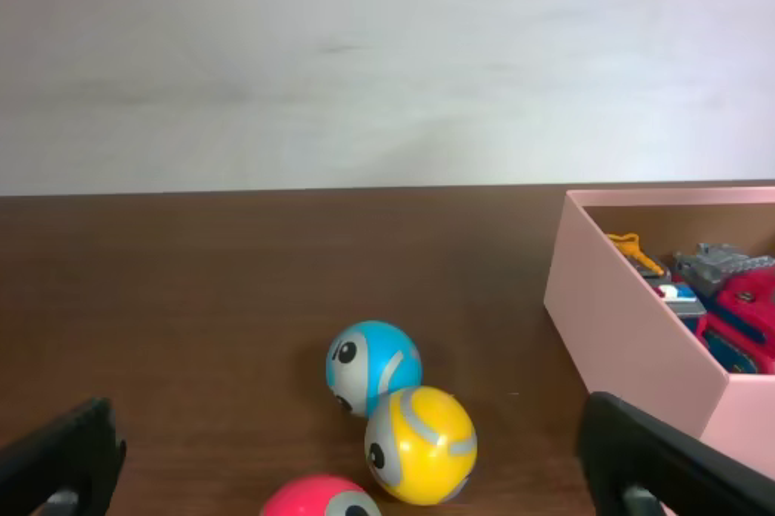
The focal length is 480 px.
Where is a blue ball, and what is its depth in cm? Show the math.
Location: (374, 362)
Opposite edges: (331, 388), (411, 340)
Span in the image = sqrt((411 - 331)^2 + (388 - 340)^2) = 93 px
Physical span: about 5.6 cm
Depth = focal length * physical span / span in the image = 480 * 5.6 / 93 = 28.9 cm
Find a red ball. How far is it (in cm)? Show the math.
Location: (317, 494)
Opposite edges: (273, 495), (368, 495)
Span in the image = 368 - 273 = 95 px
Physical span: about 4.1 cm
Depth = focal length * physical span / span in the image = 480 * 4.1 / 95 = 20.7 cm
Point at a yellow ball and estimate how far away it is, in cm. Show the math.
Location: (420, 432)
Opposite edges: (365, 446), (476, 446)
Span in the image = 476 - 365 = 111 px
Physical span: about 5.5 cm
Depth = focal length * physical span / span in the image = 480 * 5.5 / 111 = 23.8 cm
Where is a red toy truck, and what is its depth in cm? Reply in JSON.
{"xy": [762, 298], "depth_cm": 29.3}
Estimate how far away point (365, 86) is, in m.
0.567
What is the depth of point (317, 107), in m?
0.579
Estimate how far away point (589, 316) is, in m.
0.320
